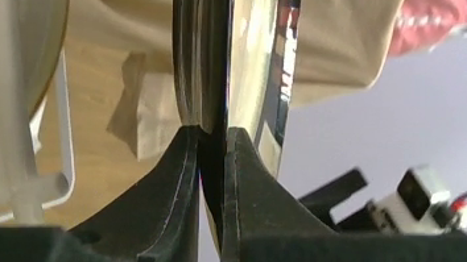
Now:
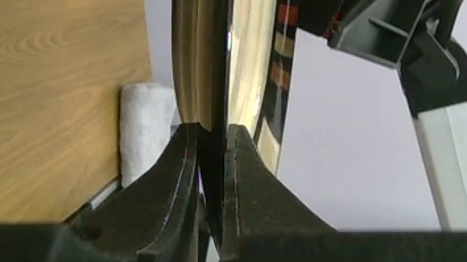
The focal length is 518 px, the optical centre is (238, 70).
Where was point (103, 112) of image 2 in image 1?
out of view
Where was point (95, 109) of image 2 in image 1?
out of view
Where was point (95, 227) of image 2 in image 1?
on the gripper
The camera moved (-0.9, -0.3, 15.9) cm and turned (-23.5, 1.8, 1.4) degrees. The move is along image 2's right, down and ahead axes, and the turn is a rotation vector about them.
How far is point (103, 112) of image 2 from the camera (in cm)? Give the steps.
Match in image 1: out of view, so can't triangulate
Depth ≈ 64.5 cm
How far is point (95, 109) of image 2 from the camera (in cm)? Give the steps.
Match in image 1: out of view, so can't triangulate
Depth ≈ 62.6 cm
